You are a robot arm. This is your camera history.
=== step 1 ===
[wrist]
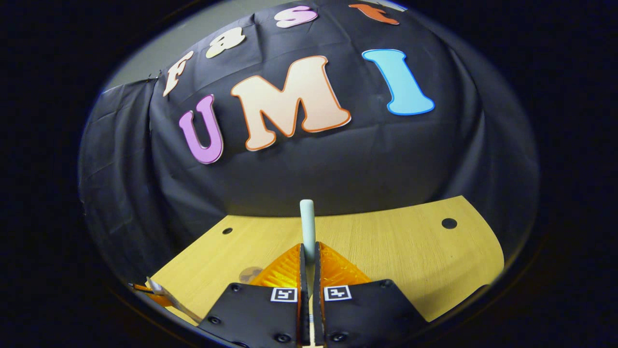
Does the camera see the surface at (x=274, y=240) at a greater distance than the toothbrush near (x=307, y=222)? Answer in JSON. {"answer": true}
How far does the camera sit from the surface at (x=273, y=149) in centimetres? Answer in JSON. {"answer_cm": 49.8}
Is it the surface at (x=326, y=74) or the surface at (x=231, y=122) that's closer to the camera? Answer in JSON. {"answer": "surface at (x=326, y=74)"}
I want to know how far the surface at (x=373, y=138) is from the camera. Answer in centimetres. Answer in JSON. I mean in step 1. {"answer_cm": 41.8}
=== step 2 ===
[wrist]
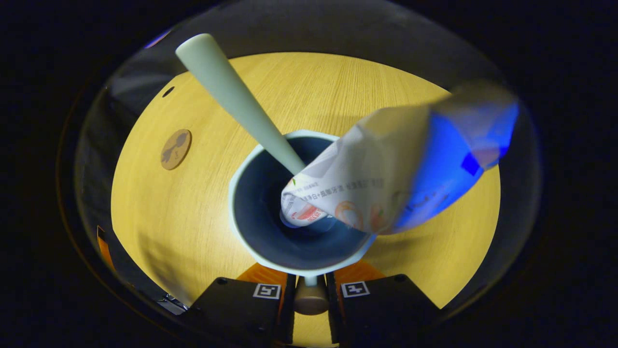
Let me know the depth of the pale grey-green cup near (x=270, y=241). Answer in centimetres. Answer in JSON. {"answer_cm": 8.8}
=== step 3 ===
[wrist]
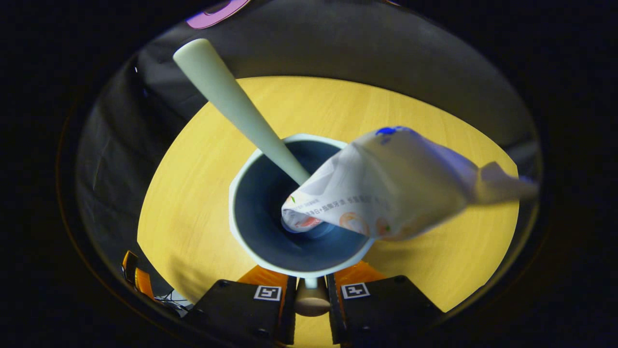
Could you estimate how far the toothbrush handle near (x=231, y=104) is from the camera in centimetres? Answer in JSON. {"answer_cm": 4.3}
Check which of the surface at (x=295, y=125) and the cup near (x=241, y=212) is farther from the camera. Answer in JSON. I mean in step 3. {"answer": "surface at (x=295, y=125)"}
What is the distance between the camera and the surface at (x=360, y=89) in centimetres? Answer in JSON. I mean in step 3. {"answer_cm": 30.7}
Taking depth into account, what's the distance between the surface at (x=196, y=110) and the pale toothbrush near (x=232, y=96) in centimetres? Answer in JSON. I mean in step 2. {"answer_cm": 30.0}
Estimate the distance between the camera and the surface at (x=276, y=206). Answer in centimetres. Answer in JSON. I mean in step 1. {"answer_cm": 59.8}
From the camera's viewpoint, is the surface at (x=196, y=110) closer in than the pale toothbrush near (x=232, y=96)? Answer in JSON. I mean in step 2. {"answer": false}
